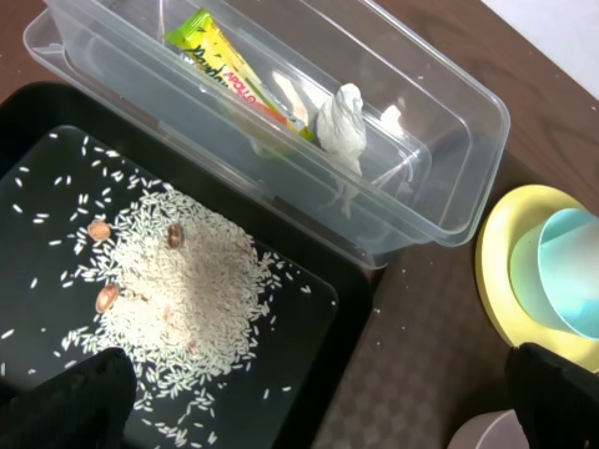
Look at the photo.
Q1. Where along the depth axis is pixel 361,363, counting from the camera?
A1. 31.5 cm

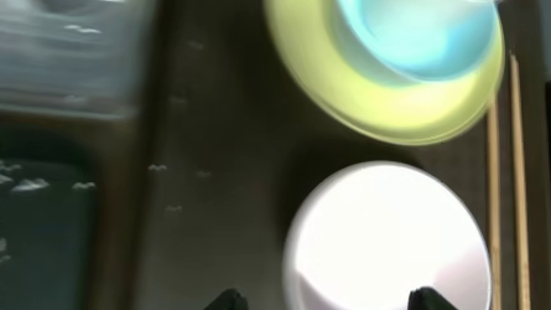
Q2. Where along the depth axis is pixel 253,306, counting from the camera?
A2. 24.2 cm

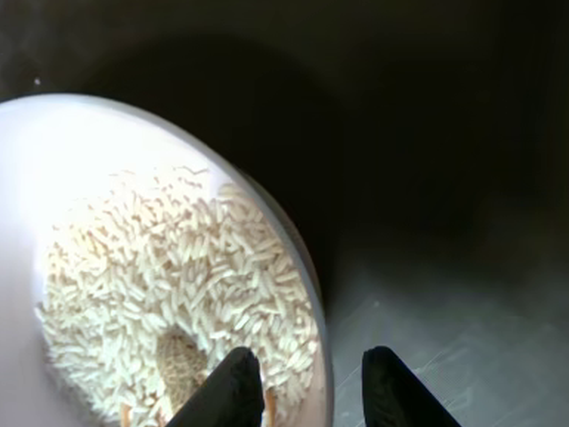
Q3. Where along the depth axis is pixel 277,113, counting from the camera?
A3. 14.0 cm

